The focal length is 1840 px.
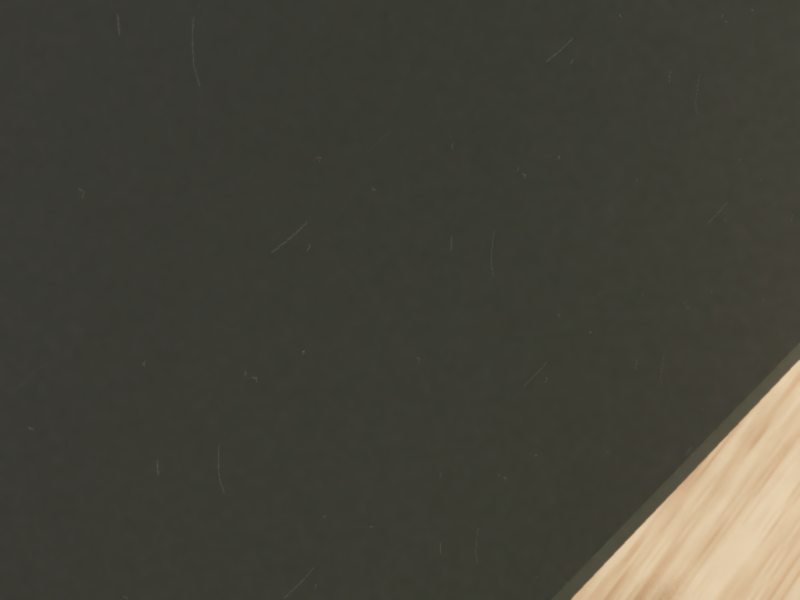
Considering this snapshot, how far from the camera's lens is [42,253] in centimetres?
30.5

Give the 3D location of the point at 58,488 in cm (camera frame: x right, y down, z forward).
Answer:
(-6.2, 3.4, 33.4)

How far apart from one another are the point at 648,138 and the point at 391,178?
120mm

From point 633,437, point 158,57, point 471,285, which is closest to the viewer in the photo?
point 158,57

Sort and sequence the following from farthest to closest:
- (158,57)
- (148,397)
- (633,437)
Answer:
(633,437), (148,397), (158,57)

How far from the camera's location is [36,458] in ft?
1.066

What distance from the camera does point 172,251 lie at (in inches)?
13.15

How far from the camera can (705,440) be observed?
61.7 centimetres

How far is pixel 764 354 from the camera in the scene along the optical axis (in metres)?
0.632

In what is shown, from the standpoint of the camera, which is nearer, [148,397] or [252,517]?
[148,397]

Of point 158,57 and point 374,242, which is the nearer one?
point 158,57

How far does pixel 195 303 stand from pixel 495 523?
0.177 m

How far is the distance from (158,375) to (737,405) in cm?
32.7

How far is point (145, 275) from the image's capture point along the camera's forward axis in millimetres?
330

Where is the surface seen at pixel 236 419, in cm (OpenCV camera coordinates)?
(-3.3, 2.4, 37.3)

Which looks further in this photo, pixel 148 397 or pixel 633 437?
pixel 633 437

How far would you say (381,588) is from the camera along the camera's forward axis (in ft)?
1.502

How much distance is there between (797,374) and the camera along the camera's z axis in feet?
2.670

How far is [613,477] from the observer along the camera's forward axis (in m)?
0.559

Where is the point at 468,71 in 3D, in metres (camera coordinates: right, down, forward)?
(0.015, -0.049, 0.396)

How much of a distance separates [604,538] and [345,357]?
7.84 inches

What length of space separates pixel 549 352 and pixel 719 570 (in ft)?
0.860

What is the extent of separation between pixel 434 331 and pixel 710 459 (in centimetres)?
36.5
